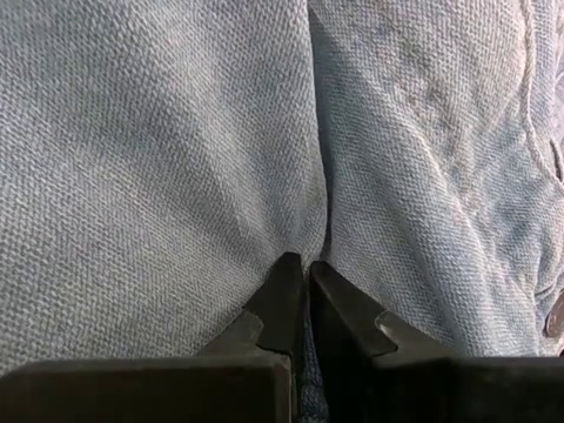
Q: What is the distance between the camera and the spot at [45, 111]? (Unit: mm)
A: approx. 74 mm
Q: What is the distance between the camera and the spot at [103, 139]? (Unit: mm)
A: approx. 79 mm
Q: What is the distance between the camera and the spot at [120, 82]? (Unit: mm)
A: approx. 76 mm
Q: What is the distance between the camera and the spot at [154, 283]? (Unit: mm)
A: approx. 84 mm
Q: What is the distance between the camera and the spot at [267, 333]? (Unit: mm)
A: approx. 65 mm
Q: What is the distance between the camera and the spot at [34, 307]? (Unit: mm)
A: approx. 71 mm
